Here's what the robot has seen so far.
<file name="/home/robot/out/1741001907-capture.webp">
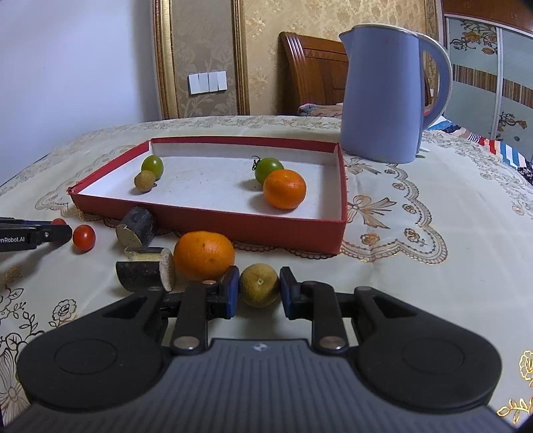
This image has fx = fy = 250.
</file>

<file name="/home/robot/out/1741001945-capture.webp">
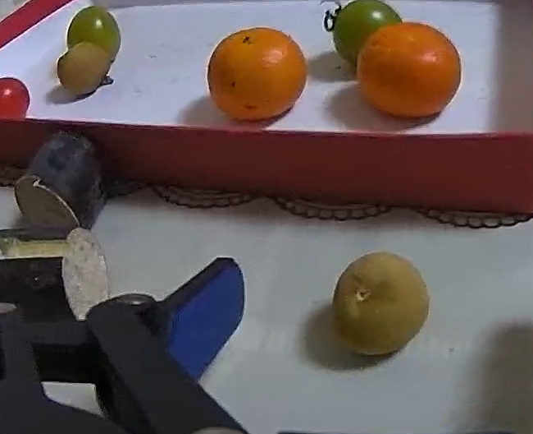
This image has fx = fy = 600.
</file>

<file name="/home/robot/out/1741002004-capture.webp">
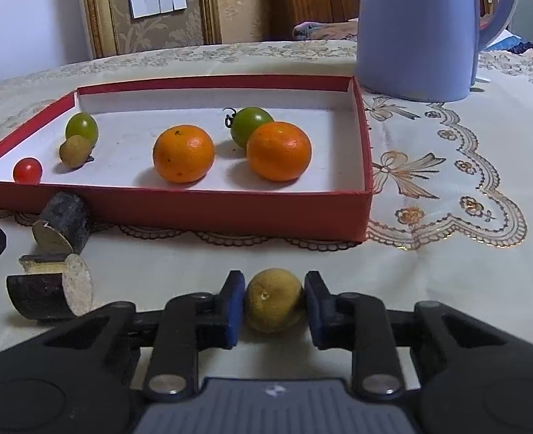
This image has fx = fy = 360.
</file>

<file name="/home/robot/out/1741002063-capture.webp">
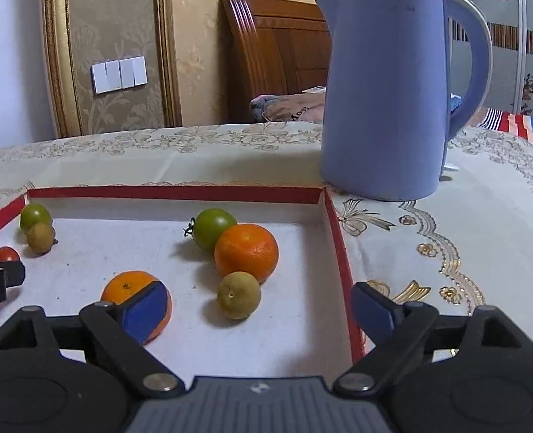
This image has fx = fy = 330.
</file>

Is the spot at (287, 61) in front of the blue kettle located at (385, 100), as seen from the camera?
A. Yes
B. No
B. No
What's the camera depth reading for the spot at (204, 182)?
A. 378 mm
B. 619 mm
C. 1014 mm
A. 378 mm
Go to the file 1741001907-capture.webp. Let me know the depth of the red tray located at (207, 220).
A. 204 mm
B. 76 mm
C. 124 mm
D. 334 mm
A. 204 mm
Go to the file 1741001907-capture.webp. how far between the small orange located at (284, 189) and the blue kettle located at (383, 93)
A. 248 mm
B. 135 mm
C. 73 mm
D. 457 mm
A. 248 mm
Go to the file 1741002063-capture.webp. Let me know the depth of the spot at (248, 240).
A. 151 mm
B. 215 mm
B. 215 mm
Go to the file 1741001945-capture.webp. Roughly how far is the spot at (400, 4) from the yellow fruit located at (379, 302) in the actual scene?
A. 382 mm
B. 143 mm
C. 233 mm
C. 233 mm
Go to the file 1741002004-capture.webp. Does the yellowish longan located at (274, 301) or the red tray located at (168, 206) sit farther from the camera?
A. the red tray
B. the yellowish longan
A. the red tray
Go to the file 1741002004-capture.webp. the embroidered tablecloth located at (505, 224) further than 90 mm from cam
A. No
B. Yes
B. Yes
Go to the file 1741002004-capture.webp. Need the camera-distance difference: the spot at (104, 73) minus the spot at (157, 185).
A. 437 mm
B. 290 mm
B. 290 mm
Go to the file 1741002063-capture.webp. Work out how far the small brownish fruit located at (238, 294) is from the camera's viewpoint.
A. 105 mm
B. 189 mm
B. 189 mm
